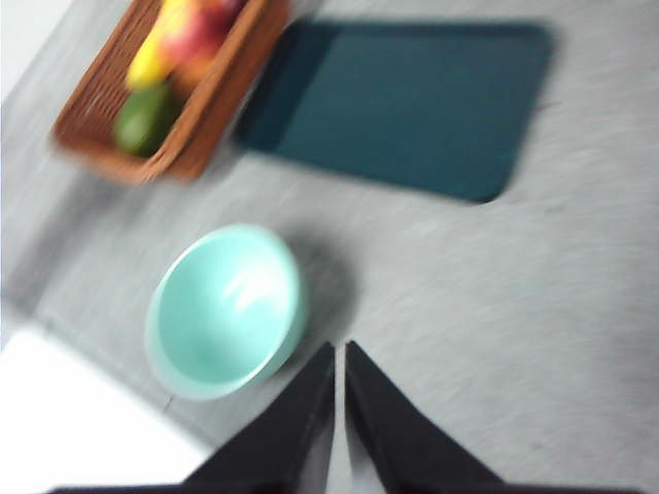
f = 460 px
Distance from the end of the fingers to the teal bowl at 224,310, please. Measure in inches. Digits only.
10.8
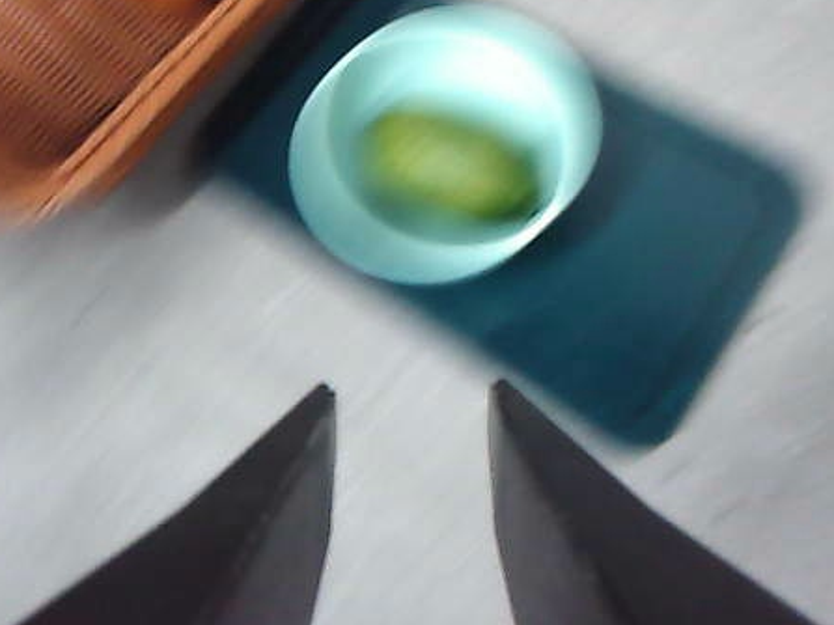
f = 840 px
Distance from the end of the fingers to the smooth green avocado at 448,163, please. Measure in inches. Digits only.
9.2
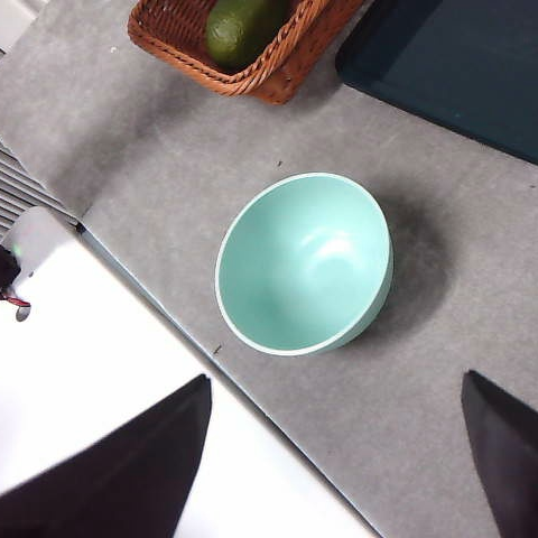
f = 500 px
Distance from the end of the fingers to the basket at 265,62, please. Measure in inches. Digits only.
12.3
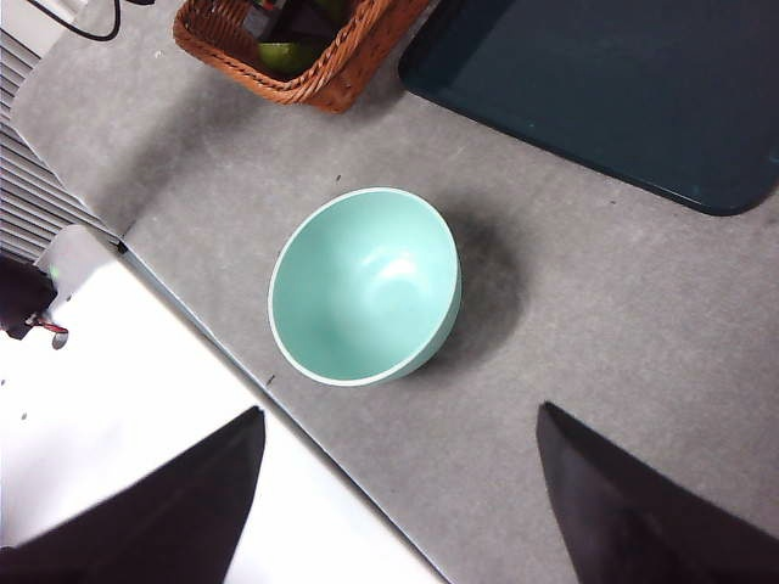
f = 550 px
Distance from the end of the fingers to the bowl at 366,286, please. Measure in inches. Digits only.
9.7
